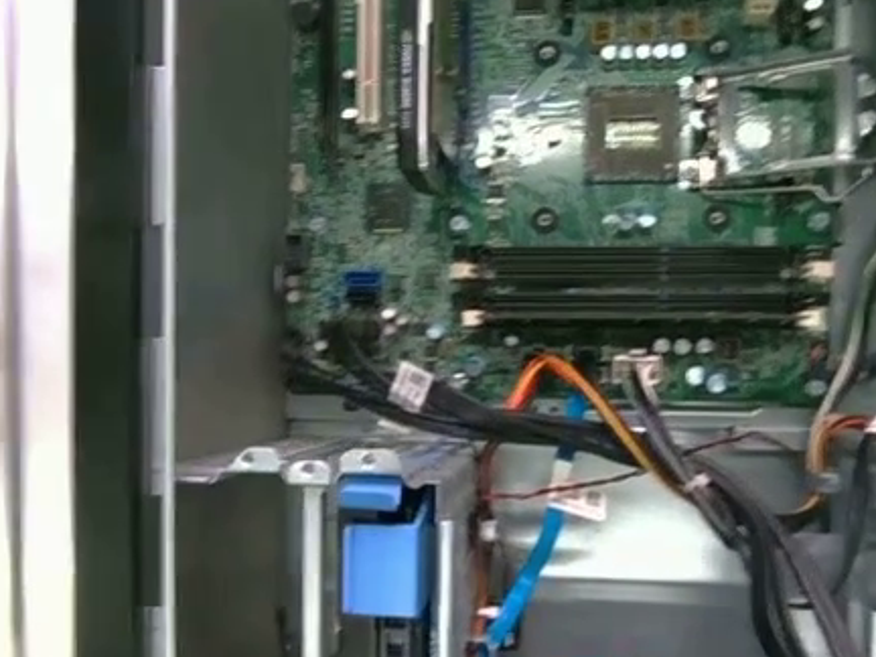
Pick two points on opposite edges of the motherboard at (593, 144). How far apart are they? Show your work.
Physical size ≈ 24.4 cm
Edge pixels: (293, 139), (855, 150)
Apparent size = √((855 − 293)² + (150 − 139)²) = 562 px
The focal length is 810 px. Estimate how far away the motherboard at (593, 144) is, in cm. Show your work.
Distance from the camera = focal length × physical size / apparent size = 810 × 24.4 / 562 = 35.2 cm
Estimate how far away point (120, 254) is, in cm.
22.1
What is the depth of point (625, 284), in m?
0.35
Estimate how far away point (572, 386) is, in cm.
33.1
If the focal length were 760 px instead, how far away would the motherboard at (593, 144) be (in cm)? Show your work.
Distance from the camera = focal length × physical size / apparent size = 760 × 24.4 / 562 = 33.0 cm
